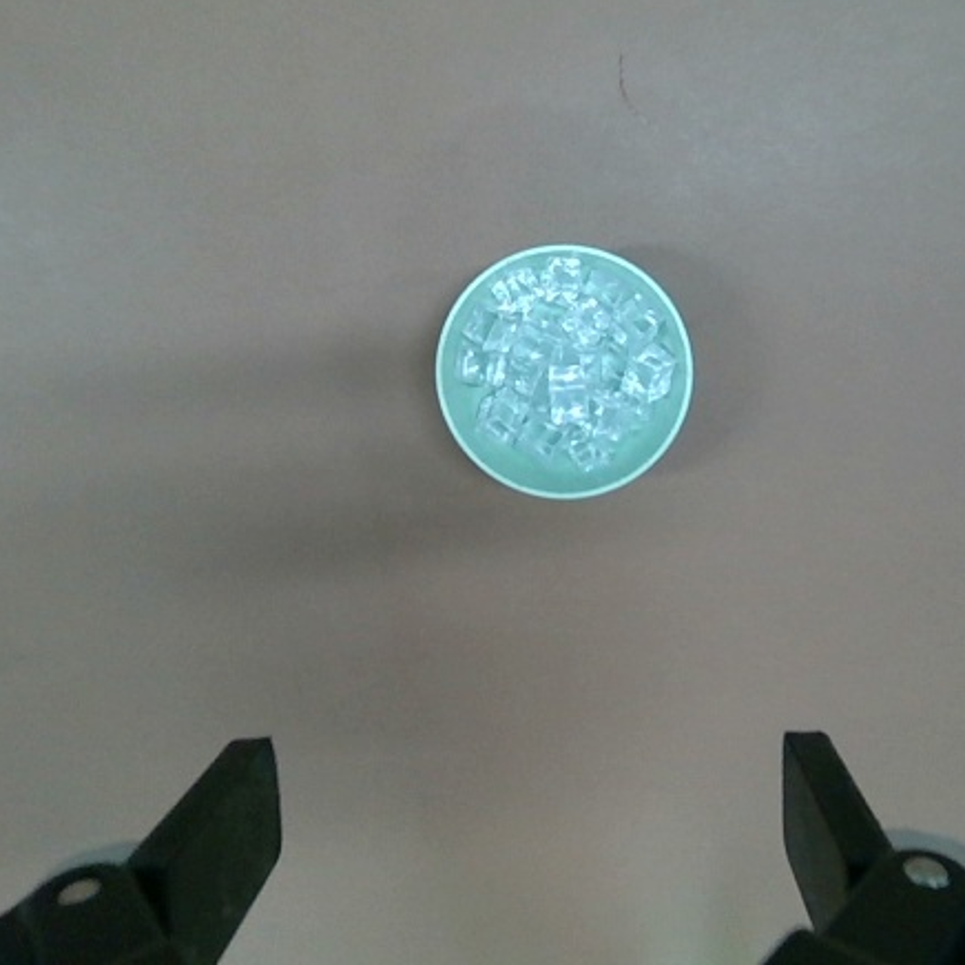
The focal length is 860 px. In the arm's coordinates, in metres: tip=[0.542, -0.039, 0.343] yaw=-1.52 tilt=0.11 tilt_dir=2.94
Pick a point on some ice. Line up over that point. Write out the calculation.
Ice: at (563, 375)
Going straight down, the gripper lands at: (577, 419)
Error right in the image ≈ -0.008 m
Error up in the image ≈ 0.024 m
Image right, in the arm's axes = (cos(yaw), sin(yaw)) = (cos(-1.52), sin(-1.52)) = (0.051, -0.999)
Image up, in the arm's axes = (-sin(yaw), cos(yaw)) = (0.999, 0.051)
Move = error right · image right + error up · image up = -0.008 · (0.051, -0.999) + 0.024 · (0.999, 0.051) = (0.024, 0.009) m
Goal = tip + move = (0.542, -0.039) + (0.024, 0.009) = (0.566, -0.030) m
Length of the move = √(0.024² + 0.009²) = 0.026 m
Lined up already (within 0.02 m)? 0.026 ≥ 0.02, so no
